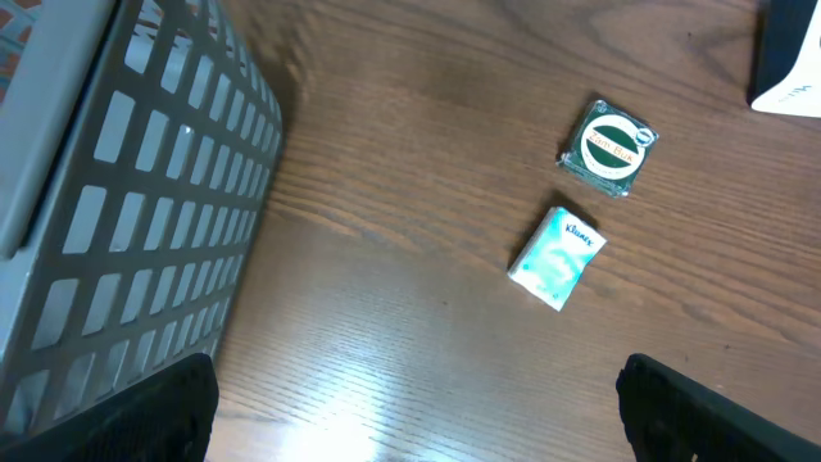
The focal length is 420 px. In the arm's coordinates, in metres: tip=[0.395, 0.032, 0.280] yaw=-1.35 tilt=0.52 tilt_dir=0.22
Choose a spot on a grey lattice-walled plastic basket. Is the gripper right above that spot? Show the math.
Grey lattice-walled plastic basket: pixel (141, 175)
Where the gripper would land: (413, 289)
Error right in the image ≈ -0.119 m
Error up in the image ≈ 0.064 m
Image right, in the arm's axes = (cos(yaw), sin(yaw)) = (cos(-1.35), sin(-1.35)) = (0.219, -0.976)
Image up, in the arm's axes = (-sin(yaw), cos(yaw)) = (0.976, 0.219)
Move = error right × image right + error up × image up = -0.119 × (0.219, -0.976) + 0.064 × (0.976, 0.219) = (0.036, 0.130) m
Target = tip + move = (0.395, 0.032) + (0.036, 0.130) = (0.431, 0.162) m
Length of the move = √(0.036² + 0.130²) = 0.135 m
Lined up (within 0.02 m)? 0.135 ≥ 0.02, so no
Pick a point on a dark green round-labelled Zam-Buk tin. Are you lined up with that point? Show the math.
Dark green round-labelled Zam-Buk tin: pixel (613, 140)
Where the gripper would land: (413, 289)
Error right in the image ≈ 0.173 m
Error up in the image ≈ 0.130 m
Image right, in the arm's axes = (cos(yaw), sin(yaw)) = (cos(-1.35), sin(-1.35)) = (0.219, -0.976)
Image up, in the arm's axes = (-sin(yaw), cos(yaw)) = (0.976, 0.219)
Move = error right × image right + error up × image up = 0.173 × (0.219, -0.976) + 0.130 × (0.976, 0.219) = (0.165, -0.140) m
Target = tip + move = (0.395, 0.032) + (0.165, -0.140) = (0.560, -0.108) m
Length of the move = √(0.165² + (-0.140)²) = 0.216 m
Lined up (within 0.02 m)? 0.216 ≥ 0.02, so no
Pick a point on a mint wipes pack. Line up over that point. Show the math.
Mint wipes pack: pixel (566, 244)
Where the gripper would land: (413, 289)
Error right in the image ≈ 0.128 m
Error up in the image ≈ 0.040 m
Image right, in the arm's axes = (cos(yaw), sin(yaw)) = (cos(-1.35), sin(-1.35)) = (0.219, -0.976)
Image up, in the arm's axes = (-sin(yaw), cos(yaw)) = (0.976, 0.219)
Move = error right × image right + error up × image up = 0.128 × (0.219, -0.976) + 0.040 × (0.976, 0.219) = (0.067, -0.116) m
Target = tip + move = (0.395, 0.032) + (0.067, -0.116) = (0.462, -0.084) m
Length of the move = √(0.067² + (-0.116)²) = 0.134 m
Lined up already (within 0.02 m)? 0.134 ≥ 0.02, so no
